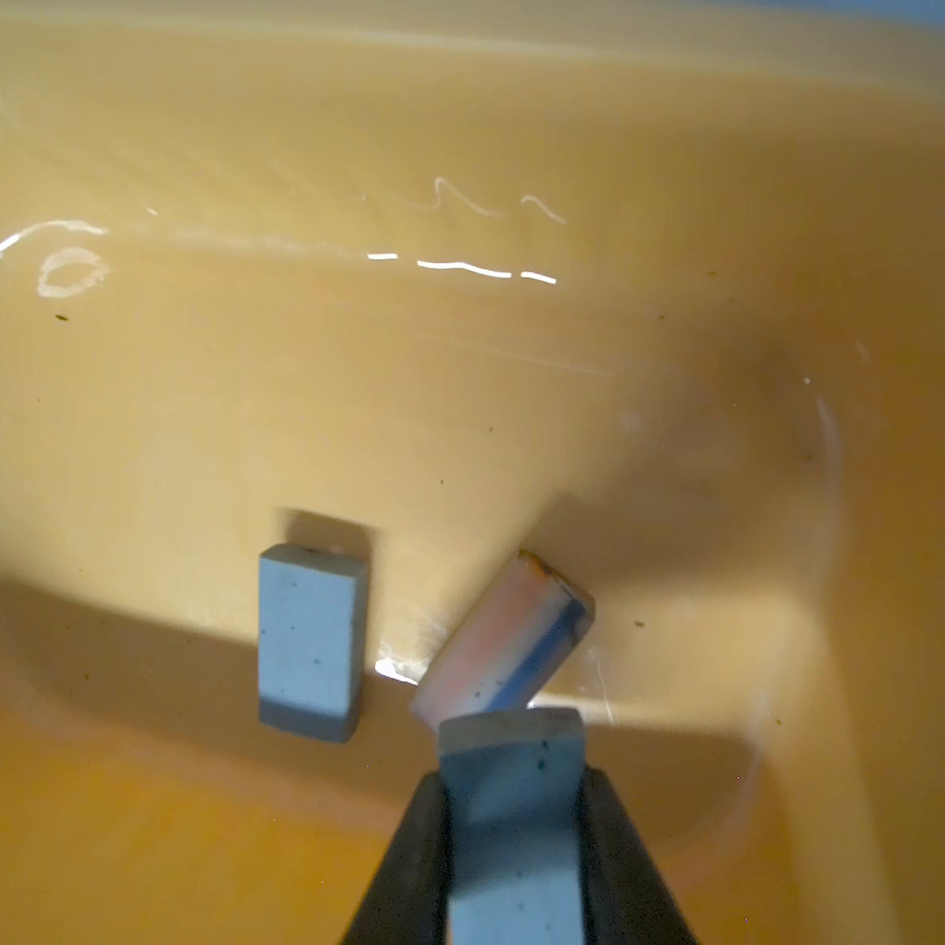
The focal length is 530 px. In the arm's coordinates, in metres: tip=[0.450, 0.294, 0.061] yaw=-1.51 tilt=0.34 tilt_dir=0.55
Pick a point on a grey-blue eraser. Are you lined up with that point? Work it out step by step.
Grey-blue eraser: pixel (511, 817)
Going straight down, the gripper lands at: (502, 790)
Gap right in the image ≈ 0.003 m
Gap up in the image ≈ 0.005 m (measured in the arm's xy plane; from this camera angle, the point appears below the landing spot)
Image right, in the arm's axes = (cos(yaw), sin(yaw)) = (cos(-1.51), sin(-1.51)) = (0.061, -0.998)
Image up, in the arm's axes = (-sin(yaw), cos(yaw)) = (0.998, 0.061)
Move = gap right * image right + gap up * image up = 0.003 * (0.061, -0.998) + 0.005 * (0.998, 0.061) = (0.005, -0.003) m
Target = tip + move = (0.450, 0.294) + (0.005, -0.003) = (0.455, 0.291) m
Distance to move = sqrt(0.005^2 + (-0.003)^2) = 0.006 m
Lined up (within 0.02 m)? 0.006 < 0.02, so yes
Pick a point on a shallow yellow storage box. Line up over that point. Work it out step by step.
Shallow yellow storage box: pixel (227, 369)
Going straight down, the gripper lands at: (502, 790)
Gap right in the image ≈ -0.074 m
Gap up in the image ≈ 0.071 m
Image right, in the arm's axes = (cos(yaw), sin(yaw)) = (cos(-1.51), sin(-1.51)) = (0.061, -0.998)
Image up, in the arm's axes = (-sin(yaw), cos(yaw)) = (0.998, 0.061)
Move = gap right * image right + gap up * image up = -0.074 * (0.061, -0.998) + 0.071 * (0.998, 0.061) = (0.066, 0.078) m
Target = tip + move = (0.450, 0.294) + (0.066, 0.078) = (0.516, 0.372) m
Distance to move = sqrt(0.066^2 + 0.078^2) = 0.102 m
Lined up already (within 0.02 m)? 0.102 >= 0.02, so no
